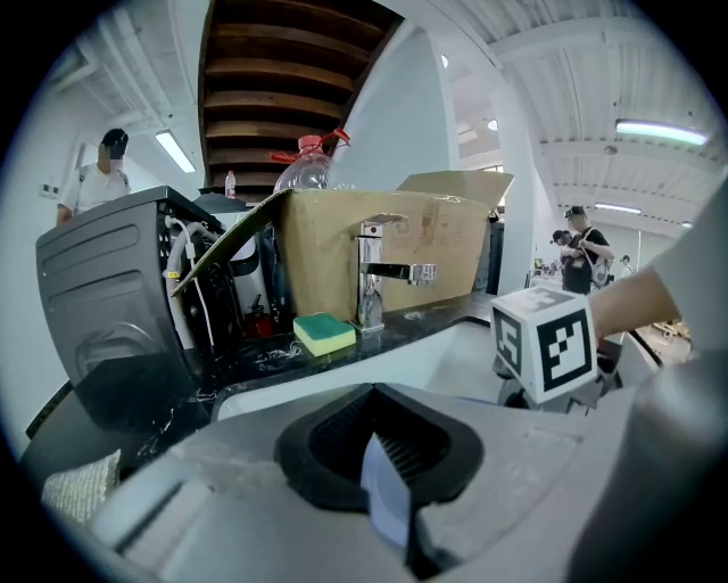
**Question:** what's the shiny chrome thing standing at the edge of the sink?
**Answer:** it's a faucet.

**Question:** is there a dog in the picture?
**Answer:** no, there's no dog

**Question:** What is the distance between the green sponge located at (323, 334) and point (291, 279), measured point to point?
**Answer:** 178 mm

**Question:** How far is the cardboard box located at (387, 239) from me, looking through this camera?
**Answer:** 309 mm

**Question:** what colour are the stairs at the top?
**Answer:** brown

